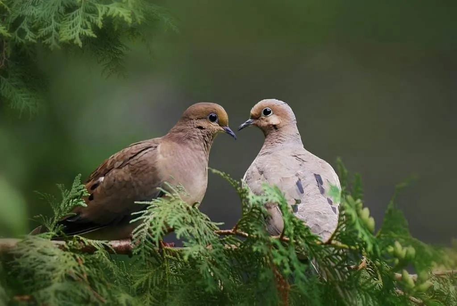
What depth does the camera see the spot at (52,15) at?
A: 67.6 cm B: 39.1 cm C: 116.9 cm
A: 67.6 cm

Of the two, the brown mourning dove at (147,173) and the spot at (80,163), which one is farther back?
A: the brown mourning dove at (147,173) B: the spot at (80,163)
B: the spot at (80,163)

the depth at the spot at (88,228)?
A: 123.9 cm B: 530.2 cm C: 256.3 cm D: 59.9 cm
D: 59.9 cm

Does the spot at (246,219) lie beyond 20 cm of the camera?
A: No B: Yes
B: Yes

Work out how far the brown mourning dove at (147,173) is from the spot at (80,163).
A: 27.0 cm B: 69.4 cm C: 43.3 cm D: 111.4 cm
A: 27.0 cm

